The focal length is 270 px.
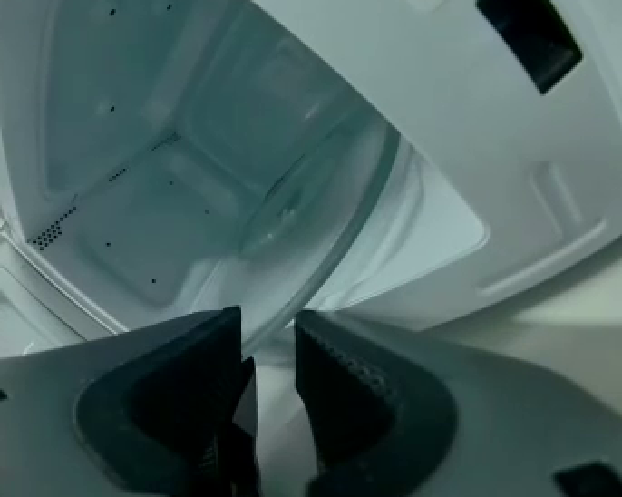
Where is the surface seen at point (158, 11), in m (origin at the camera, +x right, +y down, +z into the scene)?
(-0.121, -0.189, 0.144)

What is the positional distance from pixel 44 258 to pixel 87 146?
0.385 feet

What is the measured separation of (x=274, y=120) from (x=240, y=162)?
9.1cm

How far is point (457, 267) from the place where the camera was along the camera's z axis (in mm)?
76

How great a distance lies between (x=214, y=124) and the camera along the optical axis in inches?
13.17

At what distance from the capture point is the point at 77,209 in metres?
0.223

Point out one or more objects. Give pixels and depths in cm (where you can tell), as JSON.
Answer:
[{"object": "bare floor", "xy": [153, 216], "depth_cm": 30.3}, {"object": "plate", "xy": [309, 205]}]

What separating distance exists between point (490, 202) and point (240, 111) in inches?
13.09

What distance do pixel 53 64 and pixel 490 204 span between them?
0.202 m

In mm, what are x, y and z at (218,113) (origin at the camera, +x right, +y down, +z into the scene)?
(-124, -181, 321)

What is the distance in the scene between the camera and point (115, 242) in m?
0.253

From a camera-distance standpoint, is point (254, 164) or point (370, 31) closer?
point (370, 31)

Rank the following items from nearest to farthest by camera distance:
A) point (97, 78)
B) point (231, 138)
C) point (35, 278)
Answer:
point (97, 78) < point (35, 278) < point (231, 138)

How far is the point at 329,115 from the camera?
0.294 meters

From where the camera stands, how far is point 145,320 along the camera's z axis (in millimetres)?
244

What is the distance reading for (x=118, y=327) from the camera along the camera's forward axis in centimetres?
22.3

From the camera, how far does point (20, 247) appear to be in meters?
0.174

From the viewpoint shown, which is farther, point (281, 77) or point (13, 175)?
point (281, 77)
